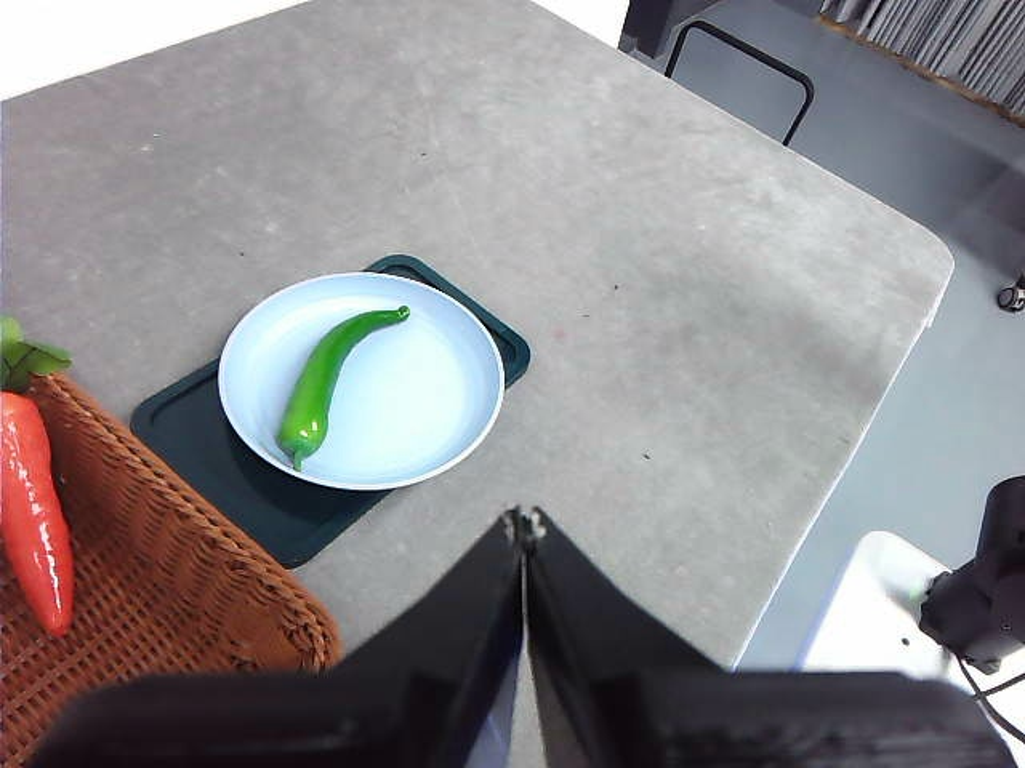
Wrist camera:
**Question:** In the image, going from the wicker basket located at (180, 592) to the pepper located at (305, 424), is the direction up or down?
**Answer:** up

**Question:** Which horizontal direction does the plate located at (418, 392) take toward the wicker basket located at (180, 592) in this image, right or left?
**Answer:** left

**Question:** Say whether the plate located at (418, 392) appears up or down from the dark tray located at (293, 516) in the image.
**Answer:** up

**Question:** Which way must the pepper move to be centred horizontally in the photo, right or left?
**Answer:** right

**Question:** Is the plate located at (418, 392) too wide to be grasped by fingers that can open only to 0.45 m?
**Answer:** no

